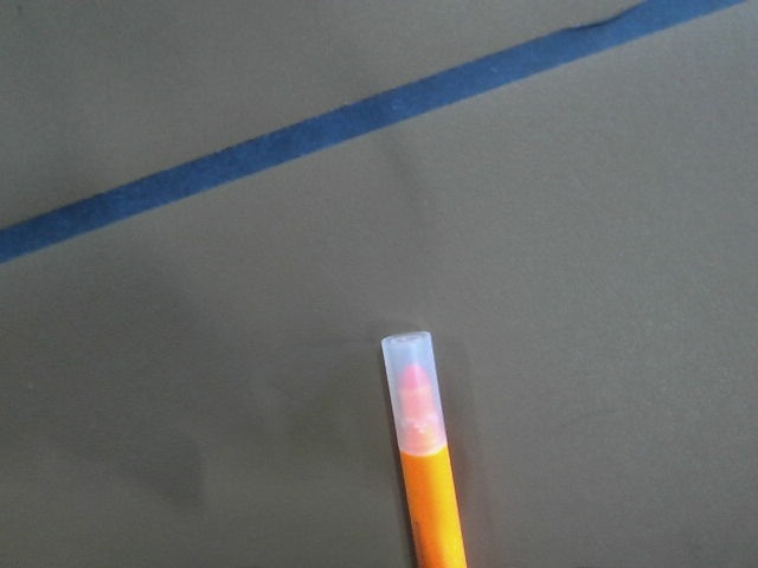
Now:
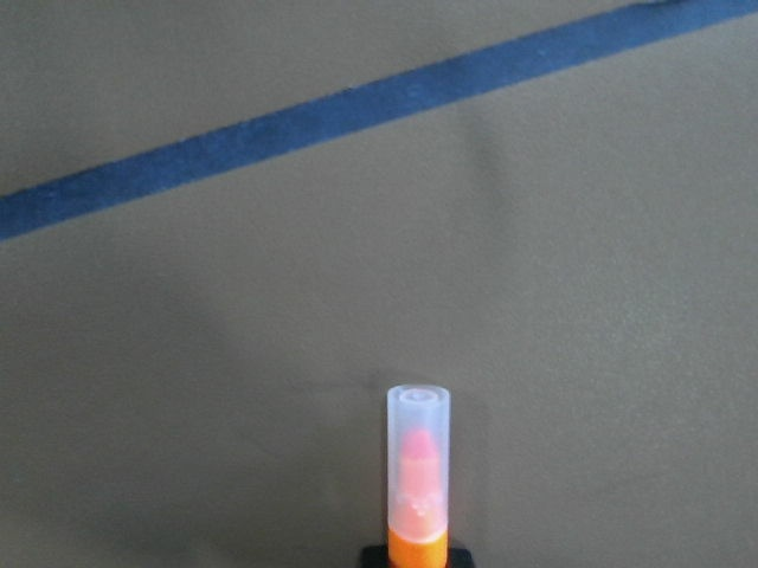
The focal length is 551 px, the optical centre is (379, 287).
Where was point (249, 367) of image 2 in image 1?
[275, 326]
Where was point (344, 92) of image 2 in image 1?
[341, 109]
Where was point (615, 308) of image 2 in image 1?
[566, 269]
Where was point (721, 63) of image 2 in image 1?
[639, 70]
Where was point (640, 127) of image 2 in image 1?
[576, 123]
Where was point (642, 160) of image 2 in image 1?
[580, 150]
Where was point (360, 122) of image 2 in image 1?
[355, 131]
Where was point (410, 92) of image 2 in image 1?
[393, 106]
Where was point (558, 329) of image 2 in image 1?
[520, 288]
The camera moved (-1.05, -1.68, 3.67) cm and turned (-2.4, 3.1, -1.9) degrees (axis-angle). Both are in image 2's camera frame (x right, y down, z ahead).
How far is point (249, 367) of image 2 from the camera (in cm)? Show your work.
In image 1: (275, 326)
Lens distortion: small
Without the rotation = (275, 326) rotated by (2.4, -3.1, 1.9) degrees = (243, 299)
Disparity in y = 299 - 367 = -68 px
Pixels from centre = 299 - 287 = 12 px
Depth = (focal length × move down - pixels from centre × move ahead) / disparity = (551 × (-1.68) - 12 × 3.67) / (-68) = (-925.68 - 44.04) / (-68) = -969.72 / (-68) = 14.3 cm
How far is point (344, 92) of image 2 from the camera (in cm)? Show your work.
In image 1: (341, 109)
Lens distortion: small
Without the rotation = (341, 109) rotated by (2.4, -3.1, 1.9) degrees = (317, 80)
Disparity in x = 317 - 344 = -27 px
Pixels from centre = 317 - 379 = -62 px
Depth = (focal length × move right - pixels from centre × move ahead) / disparity = (551 × (-1.05) - (-62) × 3.67) / (-27) = (-578.55 - (-227.54)) / (-27) = -351.01 / (-27) = 13.0 cm
